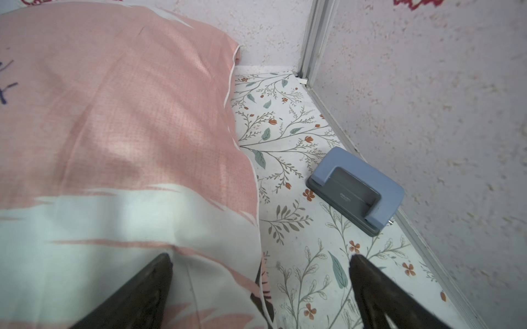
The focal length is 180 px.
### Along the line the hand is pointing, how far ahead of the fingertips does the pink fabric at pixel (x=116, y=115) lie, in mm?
I'd say 53 millimeters.

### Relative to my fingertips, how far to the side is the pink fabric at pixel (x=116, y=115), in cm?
I'd say 9.3 centimeters to the left.

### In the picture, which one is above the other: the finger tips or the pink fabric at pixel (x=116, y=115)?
In the picture, the pink fabric at pixel (x=116, y=115) is above the finger tips.

